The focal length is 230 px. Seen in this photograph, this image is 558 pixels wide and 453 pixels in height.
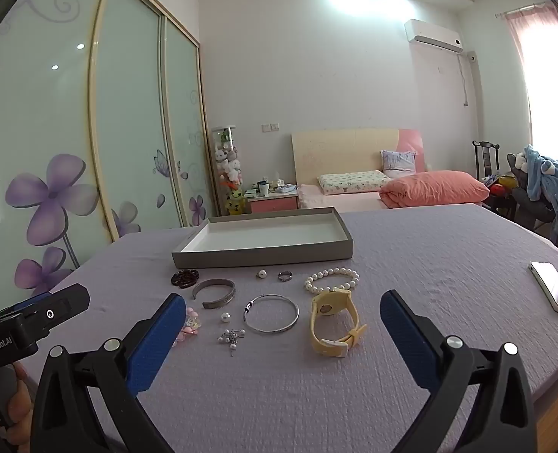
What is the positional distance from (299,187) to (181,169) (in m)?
1.156

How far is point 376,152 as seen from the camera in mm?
2254

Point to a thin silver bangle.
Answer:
(271, 314)

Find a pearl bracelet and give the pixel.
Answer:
(332, 279)

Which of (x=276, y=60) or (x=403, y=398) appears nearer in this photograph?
(x=403, y=398)

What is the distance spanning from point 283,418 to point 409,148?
8.869ft

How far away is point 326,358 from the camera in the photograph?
202 millimetres

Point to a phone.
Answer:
[554, 286]

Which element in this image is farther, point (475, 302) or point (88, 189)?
point (88, 189)

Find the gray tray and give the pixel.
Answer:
(263, 252)

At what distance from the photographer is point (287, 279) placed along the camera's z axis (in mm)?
346

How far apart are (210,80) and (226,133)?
709mm

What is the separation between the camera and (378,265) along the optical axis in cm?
34.9

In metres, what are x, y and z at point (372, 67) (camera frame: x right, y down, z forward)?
(1.029, -1.759, 1.999)

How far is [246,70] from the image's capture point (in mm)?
2075

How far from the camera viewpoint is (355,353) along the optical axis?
0.201 m

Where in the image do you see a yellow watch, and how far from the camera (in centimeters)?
(331, 323), 24.8 centimeters

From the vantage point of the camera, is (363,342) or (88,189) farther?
(88,189)

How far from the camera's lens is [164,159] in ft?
4.862

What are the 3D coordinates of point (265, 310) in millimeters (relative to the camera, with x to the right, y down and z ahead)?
(-18, 107, 287)

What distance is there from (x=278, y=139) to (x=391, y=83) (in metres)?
1.482

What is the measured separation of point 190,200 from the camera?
1.856m

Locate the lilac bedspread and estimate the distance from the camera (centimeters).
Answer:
(416, 253), 36.2 centimeters
